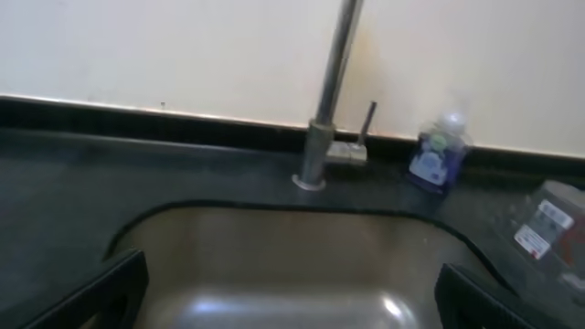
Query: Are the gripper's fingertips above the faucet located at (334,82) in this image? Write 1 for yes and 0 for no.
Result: 0
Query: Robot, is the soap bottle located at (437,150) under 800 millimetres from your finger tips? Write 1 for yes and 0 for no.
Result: 1
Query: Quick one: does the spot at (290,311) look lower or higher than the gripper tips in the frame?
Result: lower
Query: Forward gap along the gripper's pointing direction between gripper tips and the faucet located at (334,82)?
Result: 285 millimetres
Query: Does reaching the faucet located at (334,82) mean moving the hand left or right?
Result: right
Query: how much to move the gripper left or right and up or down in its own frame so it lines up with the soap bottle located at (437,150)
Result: 205 millimetres right, then 107 millimetres down
